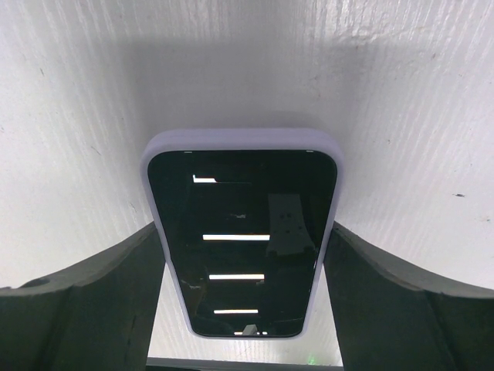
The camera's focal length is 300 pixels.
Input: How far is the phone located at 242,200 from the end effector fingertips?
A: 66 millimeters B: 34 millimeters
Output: B
